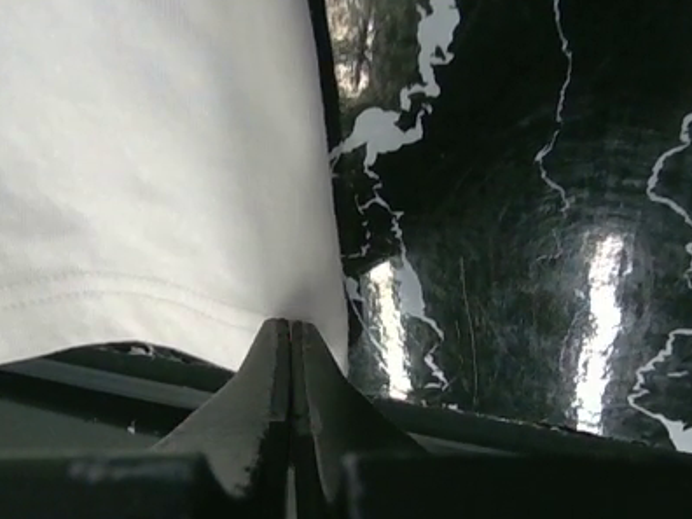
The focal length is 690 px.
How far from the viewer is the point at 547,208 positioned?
0.122 metres

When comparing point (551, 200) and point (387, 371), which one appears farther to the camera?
point (387, 371)

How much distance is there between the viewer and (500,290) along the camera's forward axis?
0.139 metres

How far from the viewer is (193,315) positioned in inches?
6.34

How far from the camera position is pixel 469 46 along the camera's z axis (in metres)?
0.106

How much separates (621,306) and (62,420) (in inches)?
7.84

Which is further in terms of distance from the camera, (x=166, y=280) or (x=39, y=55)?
(x=166, y=280)

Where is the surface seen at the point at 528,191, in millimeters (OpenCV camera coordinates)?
(32, -12, 121)

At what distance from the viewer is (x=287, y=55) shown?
0.114 metres

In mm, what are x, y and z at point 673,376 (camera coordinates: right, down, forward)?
(65, 23, 141)

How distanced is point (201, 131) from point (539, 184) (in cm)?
6.2

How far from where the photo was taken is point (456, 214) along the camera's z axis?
0.129 m

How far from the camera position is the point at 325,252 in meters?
0.141

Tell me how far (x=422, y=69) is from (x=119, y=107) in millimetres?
59

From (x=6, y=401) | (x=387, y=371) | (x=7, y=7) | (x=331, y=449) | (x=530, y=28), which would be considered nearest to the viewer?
(x=331, y=449)

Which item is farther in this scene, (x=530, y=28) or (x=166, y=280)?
(x=166, y=280)

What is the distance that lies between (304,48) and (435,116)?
0.025 m

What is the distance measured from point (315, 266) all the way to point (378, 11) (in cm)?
5.5

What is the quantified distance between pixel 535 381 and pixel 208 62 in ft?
0.318

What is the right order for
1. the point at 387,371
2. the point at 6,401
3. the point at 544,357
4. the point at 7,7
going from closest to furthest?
the point at 7,7, the point at 544,357, the point at 387,371, the point at 6,401

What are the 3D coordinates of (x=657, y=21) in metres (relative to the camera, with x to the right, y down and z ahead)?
(0.043, -0.033, 0.096)

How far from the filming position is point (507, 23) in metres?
0.102

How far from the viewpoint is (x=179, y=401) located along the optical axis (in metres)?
0.220
